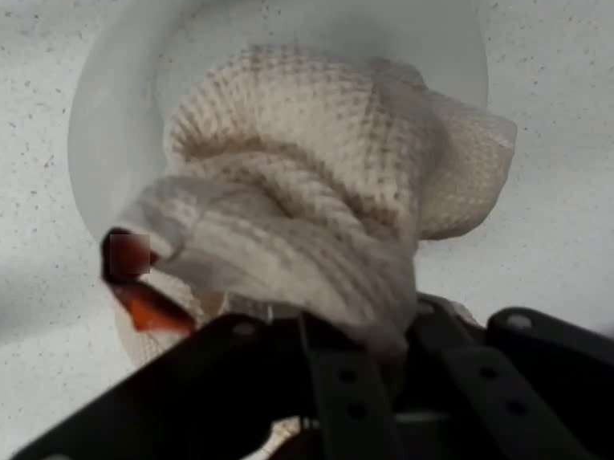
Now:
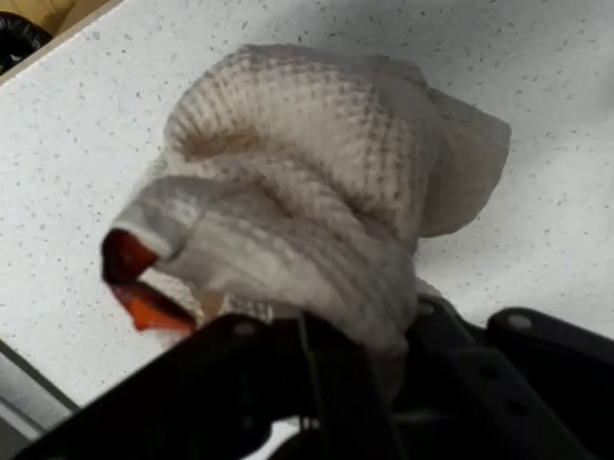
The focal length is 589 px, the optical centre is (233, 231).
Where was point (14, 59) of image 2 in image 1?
out of view
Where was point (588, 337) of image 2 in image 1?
on the gripper
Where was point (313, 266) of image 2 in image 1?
moved
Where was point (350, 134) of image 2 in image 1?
moved
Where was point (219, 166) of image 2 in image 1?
moved
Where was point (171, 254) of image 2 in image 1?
moved
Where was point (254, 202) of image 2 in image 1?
moved
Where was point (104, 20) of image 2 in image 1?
out of view
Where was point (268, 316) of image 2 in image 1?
moved
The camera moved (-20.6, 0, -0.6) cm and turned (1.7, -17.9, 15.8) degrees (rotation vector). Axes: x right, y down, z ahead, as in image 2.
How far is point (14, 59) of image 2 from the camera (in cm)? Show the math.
In image 1: out of view, so can't triangulate
Estimated depth: about 70.7 cm
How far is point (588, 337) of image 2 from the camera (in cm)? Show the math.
In image 1: it moves with the camera, so can't triangulate
Estimated depth: about 11.6 cm
